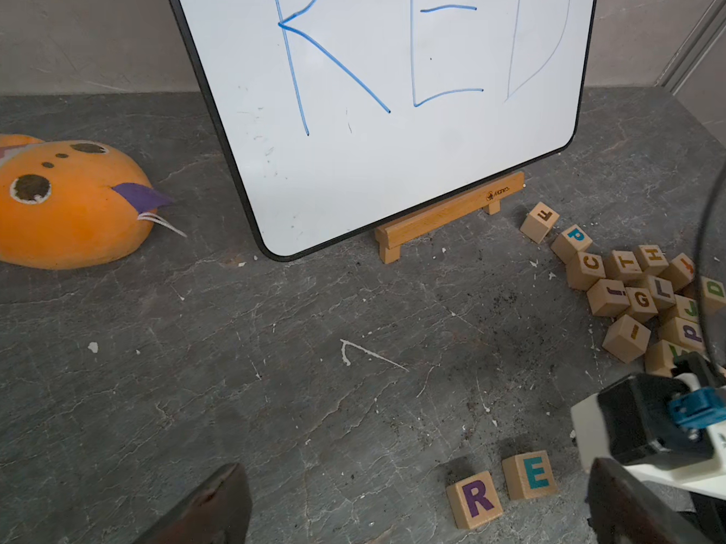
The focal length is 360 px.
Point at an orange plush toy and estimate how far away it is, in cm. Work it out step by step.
Pixel: (55, 204)
Edges: (53, 269), (59, 141)
Size in pixels = sqrt((59 - 53)^2 + (269 - 141)^2) = 128 px
True size: about 9.5 cm
Depth = focal length * true size / size in pixels = 360 * 9.5 / 128 = 26.7 cm
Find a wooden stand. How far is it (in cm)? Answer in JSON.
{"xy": [486, 195], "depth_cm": 40.3}
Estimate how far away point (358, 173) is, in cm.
32.6
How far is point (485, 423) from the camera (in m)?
0.332
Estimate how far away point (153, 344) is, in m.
0.313
